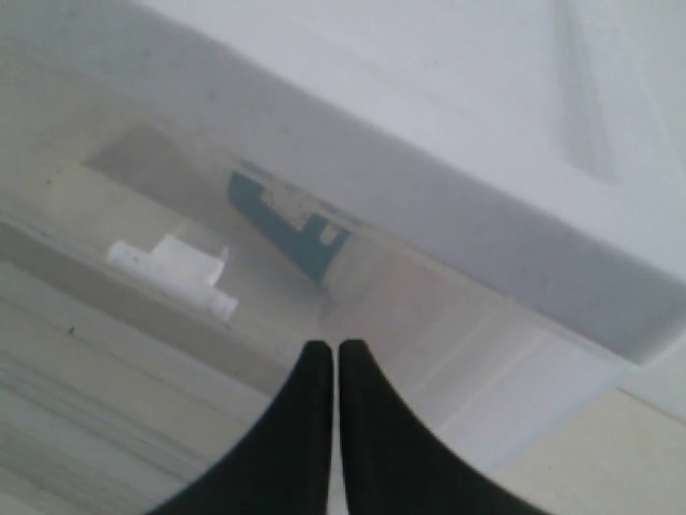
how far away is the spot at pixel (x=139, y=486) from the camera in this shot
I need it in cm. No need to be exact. 20 cm
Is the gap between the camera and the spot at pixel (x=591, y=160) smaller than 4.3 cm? Nope
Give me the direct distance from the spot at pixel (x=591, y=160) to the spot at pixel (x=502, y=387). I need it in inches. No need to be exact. 2 in
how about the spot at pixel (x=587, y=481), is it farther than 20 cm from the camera Yep
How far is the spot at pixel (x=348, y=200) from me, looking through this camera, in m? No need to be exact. 0.09 m
